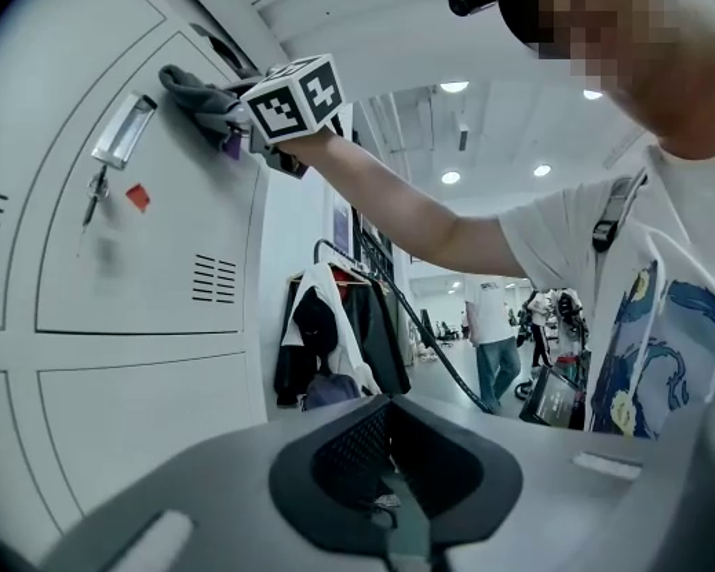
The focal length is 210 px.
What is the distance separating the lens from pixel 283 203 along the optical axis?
3.706 ft

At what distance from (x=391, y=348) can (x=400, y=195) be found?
0.985m

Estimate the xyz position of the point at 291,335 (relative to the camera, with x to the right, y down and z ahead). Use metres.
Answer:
(-0.278, 0.204, 0.850)

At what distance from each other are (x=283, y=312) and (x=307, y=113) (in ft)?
3.136

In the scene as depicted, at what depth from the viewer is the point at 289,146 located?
0.239 metres

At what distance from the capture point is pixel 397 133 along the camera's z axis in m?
3.736

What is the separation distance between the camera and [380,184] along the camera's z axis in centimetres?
26.3

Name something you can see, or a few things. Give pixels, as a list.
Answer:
- person [496, 346]
- cloth [203, 90]

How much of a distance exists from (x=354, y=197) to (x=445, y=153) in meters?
5.662

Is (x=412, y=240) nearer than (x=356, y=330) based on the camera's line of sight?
Yes

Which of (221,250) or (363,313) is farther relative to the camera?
(363,313)

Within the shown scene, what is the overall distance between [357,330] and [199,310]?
2.954ft

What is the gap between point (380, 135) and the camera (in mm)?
3853

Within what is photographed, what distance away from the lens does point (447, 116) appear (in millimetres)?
3444

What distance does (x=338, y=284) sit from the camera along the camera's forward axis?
113.0 cm

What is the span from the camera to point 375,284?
1.206 metres

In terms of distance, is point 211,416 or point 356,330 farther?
point 356,330

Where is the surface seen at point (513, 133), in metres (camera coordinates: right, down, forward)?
(3.426, -3.651, 3.381)
